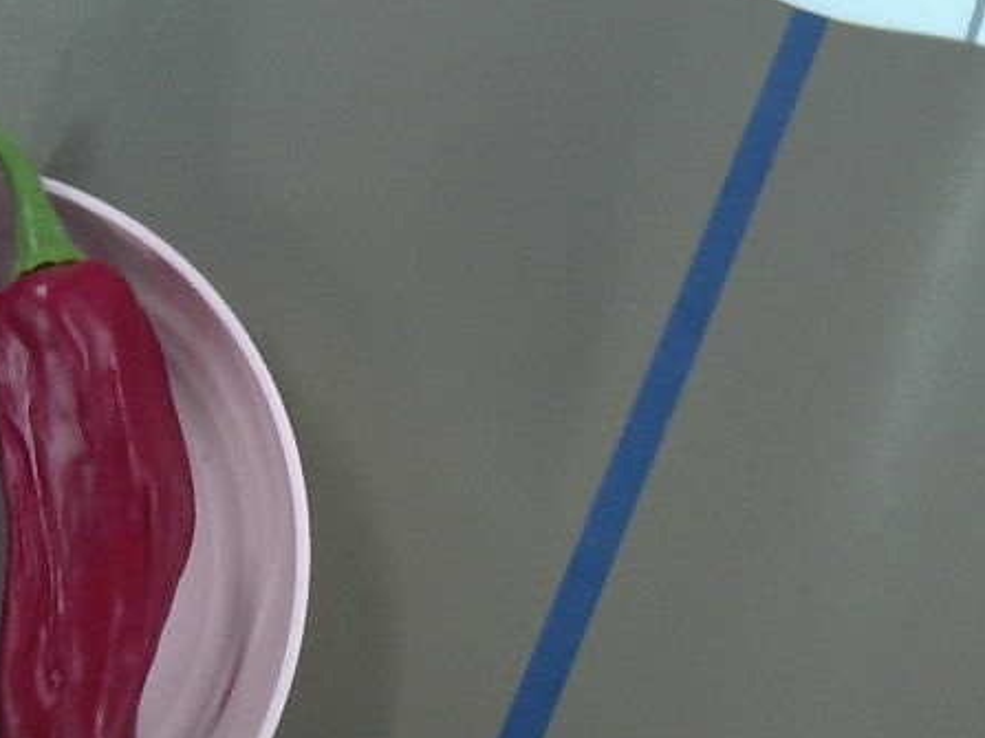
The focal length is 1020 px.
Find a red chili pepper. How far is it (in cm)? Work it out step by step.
Pixel: (95, 470)
Opposite edges: (5, 493), (189, 471)
Apparent span = sqrt((189 - 5)**2 + (493 - 471)**2) = 185 px
Physical span ~ 3.9 cm
Distance = focal length * physical span / apparent span = 1020 * 3.9 / 185 = 21.5 cm
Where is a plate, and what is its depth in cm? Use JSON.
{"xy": [228, 655], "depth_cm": 23.8}
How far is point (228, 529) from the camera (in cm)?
24.7
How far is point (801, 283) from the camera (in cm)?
26.7
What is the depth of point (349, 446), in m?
0.259
